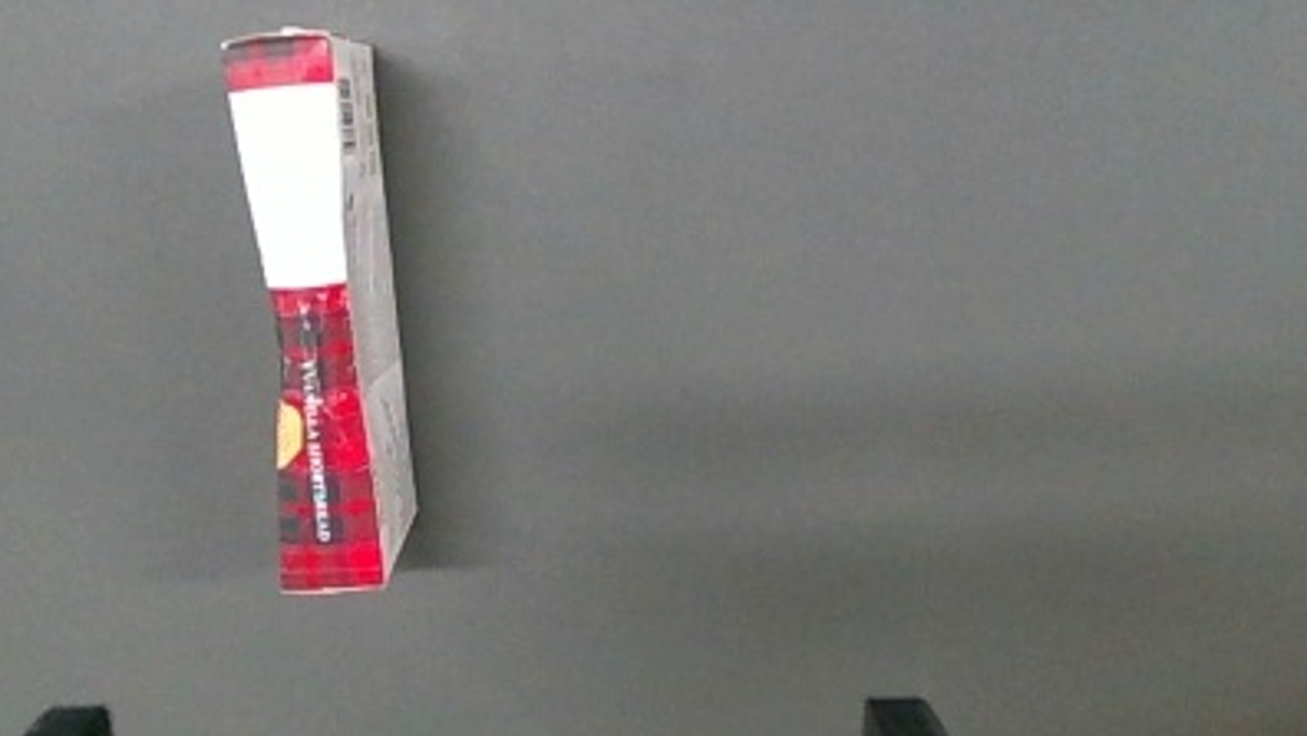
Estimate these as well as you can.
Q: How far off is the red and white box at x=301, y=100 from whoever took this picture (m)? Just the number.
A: 0.447
